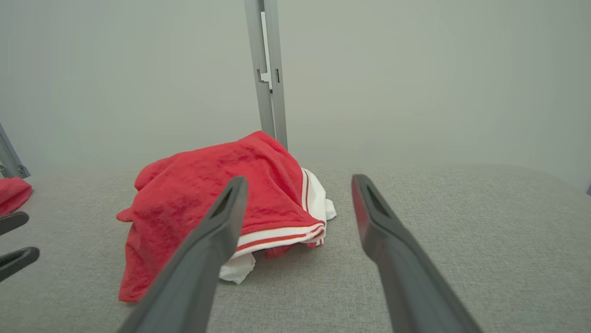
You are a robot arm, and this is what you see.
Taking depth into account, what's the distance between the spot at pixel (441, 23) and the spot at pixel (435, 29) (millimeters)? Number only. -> 18
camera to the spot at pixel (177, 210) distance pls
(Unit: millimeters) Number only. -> 231
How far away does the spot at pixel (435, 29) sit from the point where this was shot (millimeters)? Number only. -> 624
